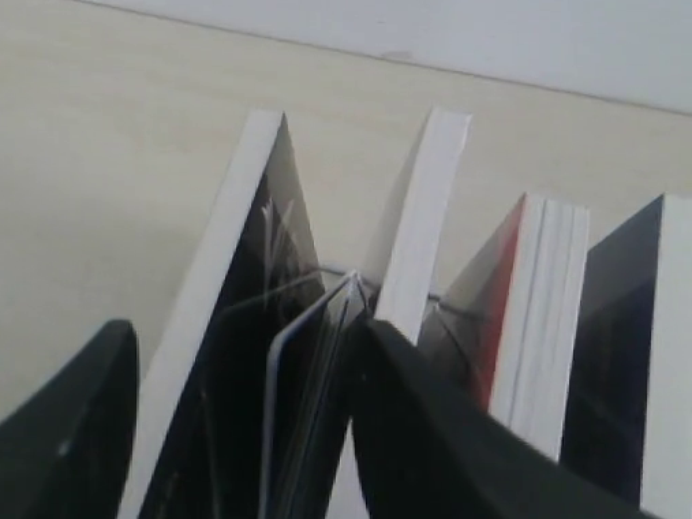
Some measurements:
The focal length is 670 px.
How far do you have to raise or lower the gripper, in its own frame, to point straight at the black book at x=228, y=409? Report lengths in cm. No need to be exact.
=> 6 down
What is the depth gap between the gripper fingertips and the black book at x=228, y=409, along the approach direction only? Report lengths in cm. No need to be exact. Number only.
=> 7
